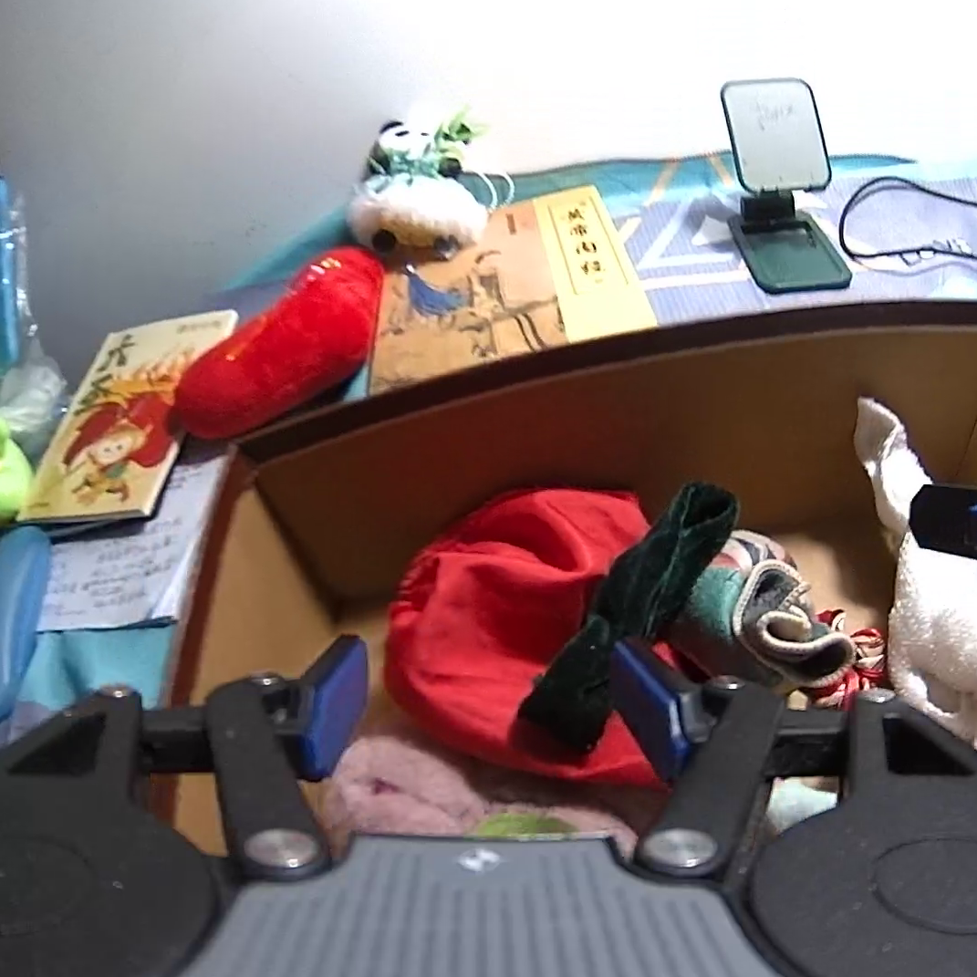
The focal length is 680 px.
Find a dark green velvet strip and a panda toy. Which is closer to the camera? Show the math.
Dark green velvet strip: at (647, 600), depth ~ 21.7 cm
Panda toy: at (414, 190), depth ~ 46.5 cm
Comparison: 21.7 < 46.5
Closer to the camera: dark green velvet strip
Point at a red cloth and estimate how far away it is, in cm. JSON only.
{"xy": [501, 600], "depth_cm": 21.8}
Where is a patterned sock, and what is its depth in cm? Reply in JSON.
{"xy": [774, 609], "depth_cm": 20.3}
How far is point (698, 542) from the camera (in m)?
0.232
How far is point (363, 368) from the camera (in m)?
0.449
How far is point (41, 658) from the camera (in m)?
0.355
